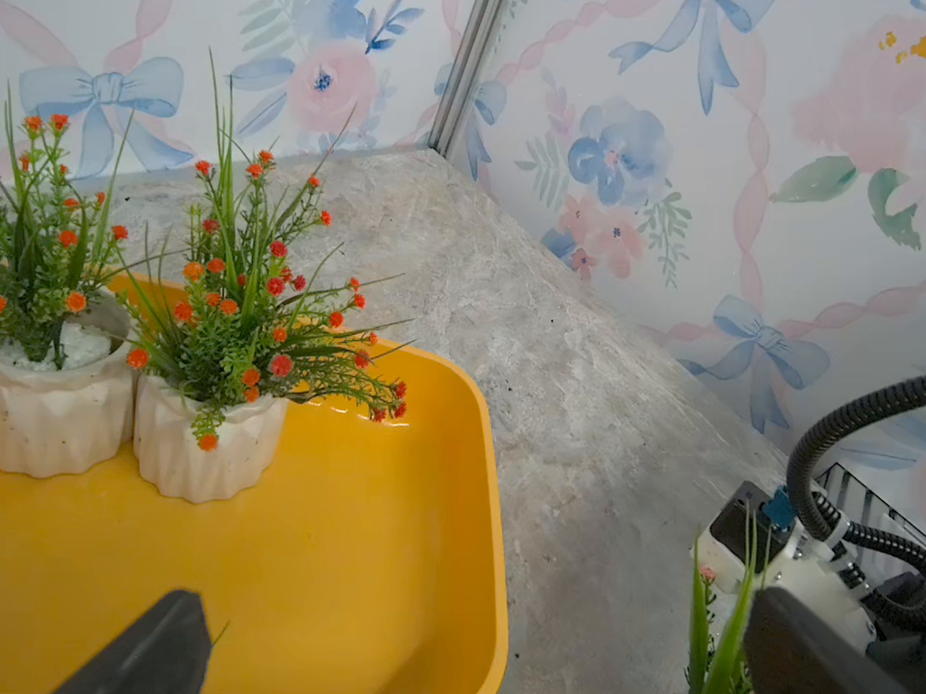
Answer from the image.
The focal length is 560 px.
From fingertips to the yellow storage box seen at (295, 607), what's the distance? Tell me briefly. -> approx 30.4 cm
